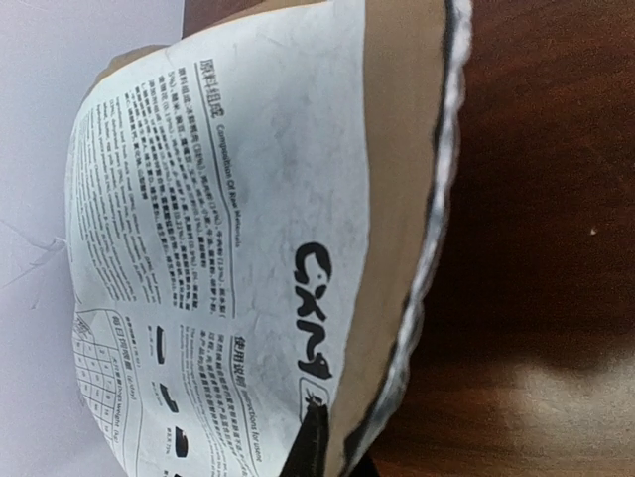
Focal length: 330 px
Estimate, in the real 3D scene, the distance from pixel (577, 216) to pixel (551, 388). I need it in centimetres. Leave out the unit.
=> 7.3
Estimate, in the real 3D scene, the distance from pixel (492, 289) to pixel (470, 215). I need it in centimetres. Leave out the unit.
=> 3.4
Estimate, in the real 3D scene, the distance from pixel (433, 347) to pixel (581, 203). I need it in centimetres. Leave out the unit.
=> 9.5
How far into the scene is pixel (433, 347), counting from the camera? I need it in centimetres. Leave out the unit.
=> 15.3
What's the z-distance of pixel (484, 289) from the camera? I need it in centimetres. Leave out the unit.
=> 13.4
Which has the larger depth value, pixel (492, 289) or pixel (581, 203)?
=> pixel (492, 289)
